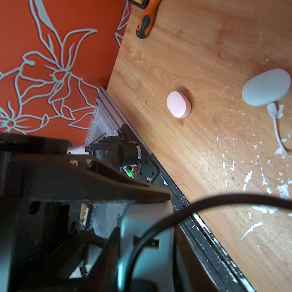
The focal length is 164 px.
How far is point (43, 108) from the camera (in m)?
0.578
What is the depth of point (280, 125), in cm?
24.5
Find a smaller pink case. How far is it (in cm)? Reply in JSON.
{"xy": [179, 103], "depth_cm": 34.8}
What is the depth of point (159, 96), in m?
0.422
